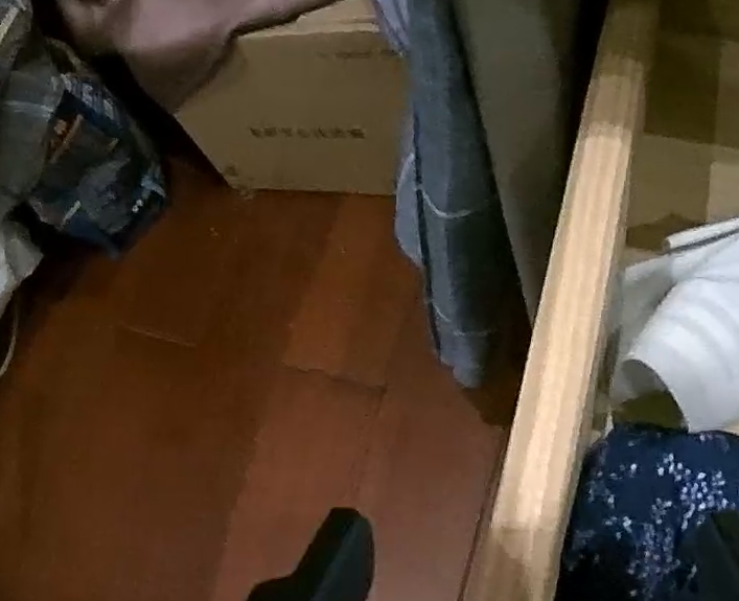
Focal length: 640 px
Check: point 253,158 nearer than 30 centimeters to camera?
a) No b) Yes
a
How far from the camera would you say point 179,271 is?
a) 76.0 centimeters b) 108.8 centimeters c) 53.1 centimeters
a
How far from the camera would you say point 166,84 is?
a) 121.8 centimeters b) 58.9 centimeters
b
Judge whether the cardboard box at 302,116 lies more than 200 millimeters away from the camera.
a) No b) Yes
b
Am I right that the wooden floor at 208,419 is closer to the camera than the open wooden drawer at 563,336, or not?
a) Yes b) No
b
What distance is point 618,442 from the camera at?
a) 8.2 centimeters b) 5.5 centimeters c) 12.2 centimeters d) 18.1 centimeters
d
